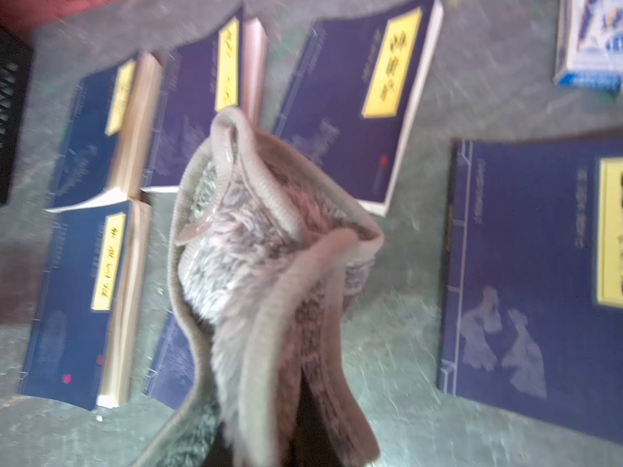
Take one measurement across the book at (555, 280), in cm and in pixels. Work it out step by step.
Actual span ≈ 18.8 cm
Edges: (555, 141), (555, 423)
Span in the image = 423 - 141 = 282 px
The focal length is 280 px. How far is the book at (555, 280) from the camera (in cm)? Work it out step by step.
Depth = focal length × actual span / span in the image = 280 × 18.8 / 282 = 18.7 cm
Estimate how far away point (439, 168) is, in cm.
24.8
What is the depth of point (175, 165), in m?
0.32
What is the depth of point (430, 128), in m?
0.26
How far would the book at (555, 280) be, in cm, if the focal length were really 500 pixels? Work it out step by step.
Depth = focal length × actual span / span in the image = 500 × 18.8 / 282 = 33.3 cm
